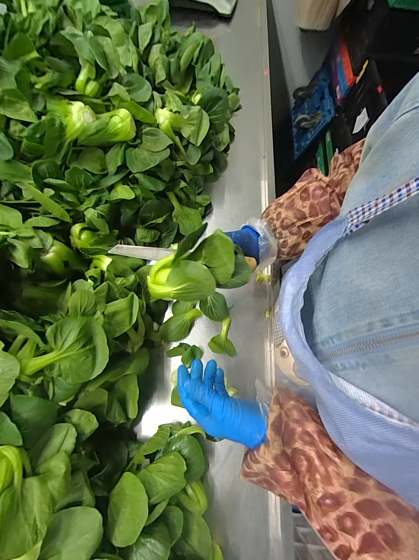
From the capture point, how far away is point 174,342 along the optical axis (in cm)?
44.4

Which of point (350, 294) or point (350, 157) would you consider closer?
point (350, 294)

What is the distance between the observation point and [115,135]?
1.345ft

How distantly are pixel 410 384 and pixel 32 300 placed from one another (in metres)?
0.41

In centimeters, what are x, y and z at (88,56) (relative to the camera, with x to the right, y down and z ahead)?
(-18.5, -34.1, 35.8)

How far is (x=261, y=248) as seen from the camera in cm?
35.1

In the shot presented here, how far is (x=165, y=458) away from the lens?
0.33 meters

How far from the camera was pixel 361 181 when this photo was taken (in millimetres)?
220

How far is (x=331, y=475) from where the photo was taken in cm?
22.0

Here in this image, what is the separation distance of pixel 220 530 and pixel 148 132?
0.67 m

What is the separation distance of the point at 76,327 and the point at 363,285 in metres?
0.29

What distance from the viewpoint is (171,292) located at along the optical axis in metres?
0.26

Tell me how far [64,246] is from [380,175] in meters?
0.40

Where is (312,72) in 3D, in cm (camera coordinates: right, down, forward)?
(56.3, -113.0, 128.3)

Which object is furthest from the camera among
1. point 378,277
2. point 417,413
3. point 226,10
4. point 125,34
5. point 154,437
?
point 226,10

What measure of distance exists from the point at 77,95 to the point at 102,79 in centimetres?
4.9

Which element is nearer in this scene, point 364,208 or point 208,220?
point 364,208

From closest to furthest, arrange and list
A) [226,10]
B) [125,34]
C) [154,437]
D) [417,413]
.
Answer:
[417,413] → [154,437] → [125,34] → [226,10]

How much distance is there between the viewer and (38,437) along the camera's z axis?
27.0cm

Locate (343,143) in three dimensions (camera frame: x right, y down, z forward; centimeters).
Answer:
(62.0, -62.8, 108.4)

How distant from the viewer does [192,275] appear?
0.24 metres

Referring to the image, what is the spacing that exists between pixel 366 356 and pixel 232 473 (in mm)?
330

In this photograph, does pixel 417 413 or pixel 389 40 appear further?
pixel 389 40
